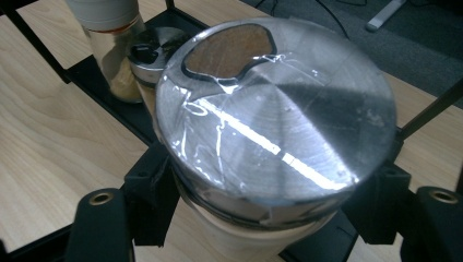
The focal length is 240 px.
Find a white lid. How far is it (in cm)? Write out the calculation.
Pixel: (102, 14)
Opposite edges: (74, 15), (135, 15)
Apparent span = 135 - 74 = 61 px
True span ≈ 5.3 cm
Depth = focal length × true span / apparent span = 240 × 5.3 / 61 = 20.9 cm
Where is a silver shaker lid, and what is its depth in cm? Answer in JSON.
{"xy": [275, 106], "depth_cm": 6.8}
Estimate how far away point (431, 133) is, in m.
0.312
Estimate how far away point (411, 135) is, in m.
0.309
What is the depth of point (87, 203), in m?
0.066
